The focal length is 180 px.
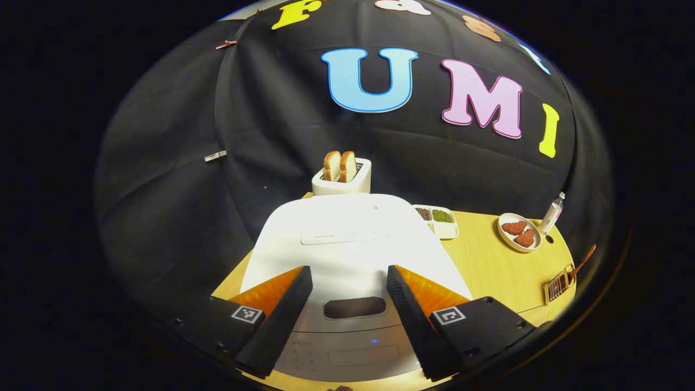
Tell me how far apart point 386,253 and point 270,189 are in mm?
702

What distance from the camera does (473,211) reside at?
23.40 inches

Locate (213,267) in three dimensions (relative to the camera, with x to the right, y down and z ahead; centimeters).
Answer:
(-66.9, 37.9, 60.0)

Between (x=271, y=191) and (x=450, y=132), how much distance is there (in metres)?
0.795

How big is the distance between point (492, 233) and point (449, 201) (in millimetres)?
234

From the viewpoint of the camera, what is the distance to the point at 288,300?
95 mm

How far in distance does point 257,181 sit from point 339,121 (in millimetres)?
477

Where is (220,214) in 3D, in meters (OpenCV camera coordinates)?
(-0.597, 0.079, 0.651)

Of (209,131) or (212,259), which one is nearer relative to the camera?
(209,131)

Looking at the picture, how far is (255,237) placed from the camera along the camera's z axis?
82.7 cm

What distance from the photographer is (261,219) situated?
808 mm

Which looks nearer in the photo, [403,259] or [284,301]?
[284,301]

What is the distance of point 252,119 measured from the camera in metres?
0.573

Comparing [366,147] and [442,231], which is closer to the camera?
[442,231]

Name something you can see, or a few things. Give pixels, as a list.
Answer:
- white rice cooker (347, 239)

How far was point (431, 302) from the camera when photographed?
85 mm

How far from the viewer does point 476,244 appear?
39.3 cm

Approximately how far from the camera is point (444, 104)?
427 millimetres
